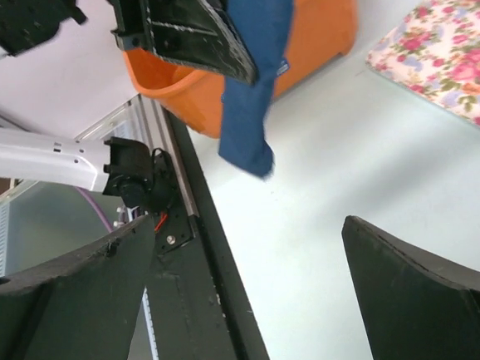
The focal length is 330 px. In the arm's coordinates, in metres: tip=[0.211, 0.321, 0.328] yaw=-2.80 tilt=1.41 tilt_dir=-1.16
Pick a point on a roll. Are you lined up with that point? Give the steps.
Roll: at (246, 120)
Spot straight below the gripper: (347, 311)
Error right in the picture ≈ -0.014 m
Error up in the picture ≈ 0.087 m
Picture right, in the arm's axes = (cos(yaw), sin(yaw)) = (cos(-2.80), sin(-2.80)) = (-0.942, -0.335)
Picture up, in the arm's axes = (-sin(yaw), cos(yaw)) = (0.335, -0.942)
Move = error right × picture right + error up × picture up = -0.014 × (-0.942, -0.335) + 0.087 × (0.335, -0.942) = (0.042, -0.077) m
Target = tip + move = (0.211, 0.321) + (0.042, -0.077) = (0.253, 0.244) m
Length of the move = √(0.042² + (-0.077)²) = 0.088 m
Lined up (within 0.02 m)? 0.088 ≥ 0.02, so no
